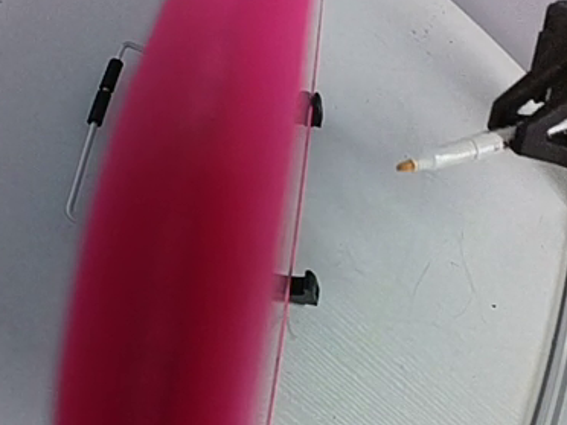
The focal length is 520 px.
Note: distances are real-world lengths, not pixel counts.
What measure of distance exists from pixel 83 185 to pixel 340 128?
0.229m

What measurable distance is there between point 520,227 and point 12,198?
1.561ft

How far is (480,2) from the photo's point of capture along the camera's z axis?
69.1cm

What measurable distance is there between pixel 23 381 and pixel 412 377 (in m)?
0.269

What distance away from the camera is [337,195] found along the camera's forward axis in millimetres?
412

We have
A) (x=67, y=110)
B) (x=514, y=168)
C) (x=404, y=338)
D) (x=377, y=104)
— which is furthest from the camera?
(x=514, y=168)

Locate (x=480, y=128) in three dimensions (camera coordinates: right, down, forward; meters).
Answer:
(0.226, -0.096, 0.560)

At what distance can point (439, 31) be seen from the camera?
2.044ft

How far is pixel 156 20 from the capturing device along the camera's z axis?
41.1 centimetres

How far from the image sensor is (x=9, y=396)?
0.242 m

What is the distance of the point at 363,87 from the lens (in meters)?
0.491

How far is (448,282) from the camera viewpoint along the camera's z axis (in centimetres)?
42.8

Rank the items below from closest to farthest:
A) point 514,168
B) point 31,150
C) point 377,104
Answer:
point 31,150, point 377,104, point 514,168

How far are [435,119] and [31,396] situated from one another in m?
0.450

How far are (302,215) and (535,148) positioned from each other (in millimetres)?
211

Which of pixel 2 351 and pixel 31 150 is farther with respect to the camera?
pixel 31 150

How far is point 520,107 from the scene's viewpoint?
20.4 cm

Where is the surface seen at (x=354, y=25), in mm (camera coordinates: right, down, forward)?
(79, -202, 535)

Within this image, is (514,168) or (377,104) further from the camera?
(514,168)

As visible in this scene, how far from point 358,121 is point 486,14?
0.393m

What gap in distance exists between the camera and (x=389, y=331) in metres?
0.376

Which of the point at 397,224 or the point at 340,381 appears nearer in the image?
the point at 340,381

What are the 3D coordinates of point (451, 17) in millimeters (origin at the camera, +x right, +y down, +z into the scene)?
(236, -269, 661)
